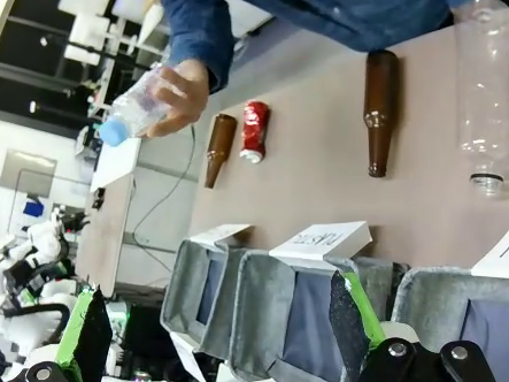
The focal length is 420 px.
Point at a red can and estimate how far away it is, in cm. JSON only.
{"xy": [254, 129], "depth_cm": 80.8}
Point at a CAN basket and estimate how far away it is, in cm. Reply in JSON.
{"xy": [426, 296], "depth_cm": 37.6}
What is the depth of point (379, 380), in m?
0.085
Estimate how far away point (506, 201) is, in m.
0.353
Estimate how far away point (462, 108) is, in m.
0.415
